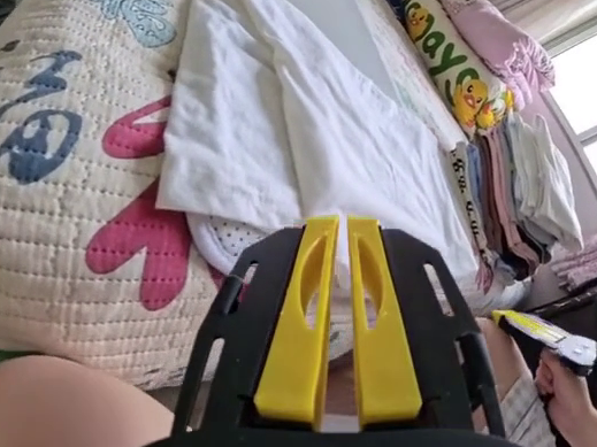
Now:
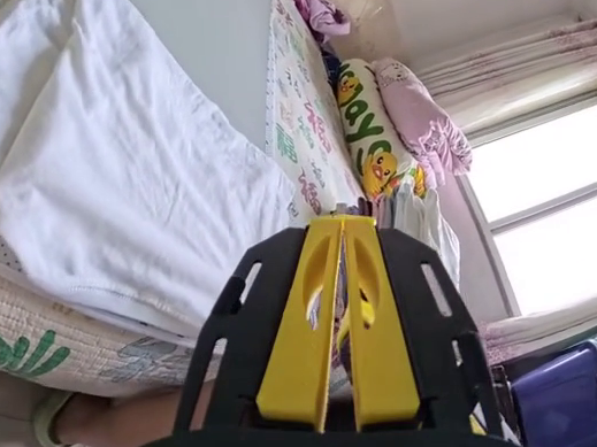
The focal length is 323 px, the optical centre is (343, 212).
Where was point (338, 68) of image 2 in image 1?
[402, 2]
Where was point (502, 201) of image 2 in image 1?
[587, 112]
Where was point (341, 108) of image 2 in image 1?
[416, 43]
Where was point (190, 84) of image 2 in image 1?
[350, 65]
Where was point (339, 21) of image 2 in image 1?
out of view
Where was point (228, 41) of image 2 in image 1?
[336, 10]
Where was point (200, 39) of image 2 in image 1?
[324, 16]
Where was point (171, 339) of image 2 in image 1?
hidden
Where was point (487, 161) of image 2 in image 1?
[565, 71]
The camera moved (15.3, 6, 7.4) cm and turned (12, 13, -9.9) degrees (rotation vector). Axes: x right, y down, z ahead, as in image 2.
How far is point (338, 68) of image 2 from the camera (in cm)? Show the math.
Match in image 1: (402, 2)
Lens distortion: too large to triangulate
Depth ≈ 199.5 cm
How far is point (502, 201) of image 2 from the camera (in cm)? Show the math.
Match in image 1: (587, 112)
Lens distortion: too large to triangulate
Depth ≈ 206.9 cm
